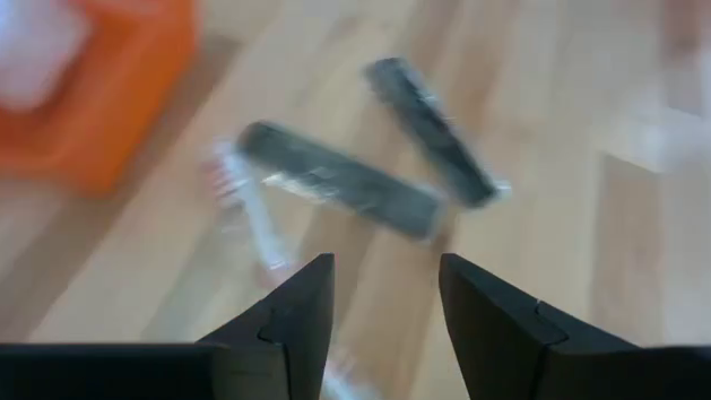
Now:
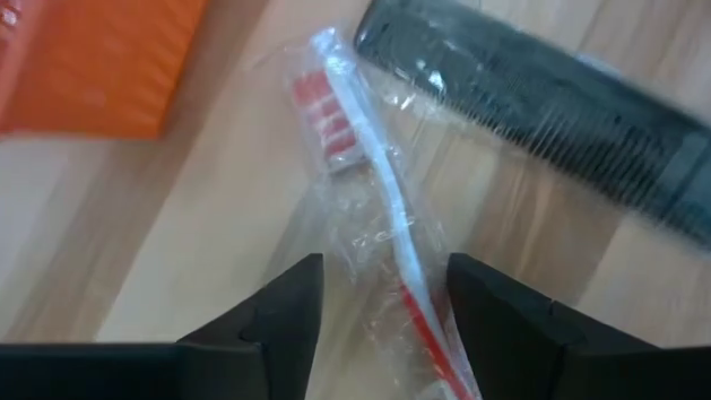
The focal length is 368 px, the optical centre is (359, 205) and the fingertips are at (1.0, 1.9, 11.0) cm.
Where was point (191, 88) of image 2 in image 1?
[134, 167]
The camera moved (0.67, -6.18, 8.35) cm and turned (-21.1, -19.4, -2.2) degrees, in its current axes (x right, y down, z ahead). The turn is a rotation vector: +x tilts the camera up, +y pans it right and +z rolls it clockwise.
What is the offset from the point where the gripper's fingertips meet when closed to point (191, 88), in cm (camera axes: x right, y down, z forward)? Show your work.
Match in image 1: (134, 167)
Lens distortion: small
Corrected for the turn = (134, 167) rotated by (21.1, 19.4, 2.2) degrees = (271, 26)
Parallax in x = 271 - 191 = 80 px
Pixels from centre = 271 - 359 = -88 px
Depth = (focal length × move right - pixels from centre × move ahead) / parallax = (368 × 0.67 - (-88) × 8.35) / 80 = (246.56 - (-734.8)) / 80 = 981.36 / 80 = 12.3 cm
Right of the camera = (x - centre x) × depth / focal length = (191 - 359) × 12.3 / 368 = -5.6 cm
Down from the camera = (y - centre y) × depth / focal length = (88 - 205) × 12.3 / 368 = -3.9 cm
Offset = (right, down, depth) - fingertips = (-5.6, -3.9, 12.3) - (1.0, 1.9, 11.0) = (-6.6, -5.8, 1.3) cm
Would closing now pinch that exact spot? no
